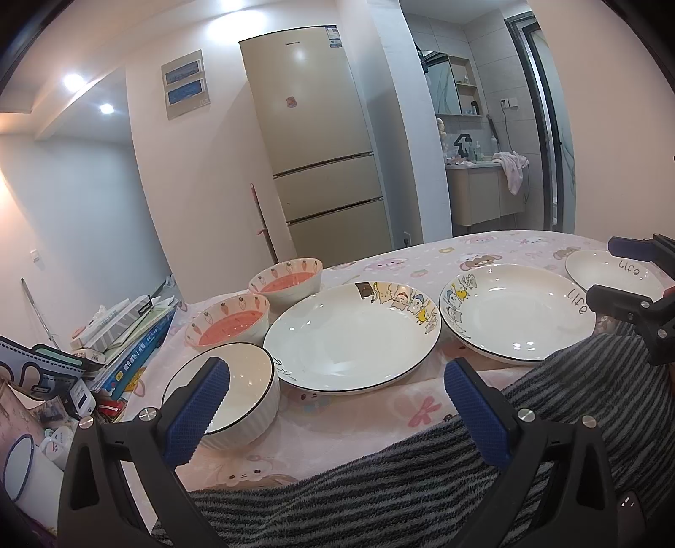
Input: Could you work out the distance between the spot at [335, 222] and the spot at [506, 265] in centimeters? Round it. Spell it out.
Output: One hundred seven centimetres.
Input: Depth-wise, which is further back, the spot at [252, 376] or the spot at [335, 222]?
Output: The spot at [335, 222].
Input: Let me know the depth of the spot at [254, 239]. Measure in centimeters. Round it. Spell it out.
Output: One hundred seventy-three centimetres.
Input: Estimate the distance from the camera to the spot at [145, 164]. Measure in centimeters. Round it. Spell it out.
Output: One hundred thirty-three centimetres.
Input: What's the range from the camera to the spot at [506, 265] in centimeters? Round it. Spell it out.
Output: Thirty-three centimetres.
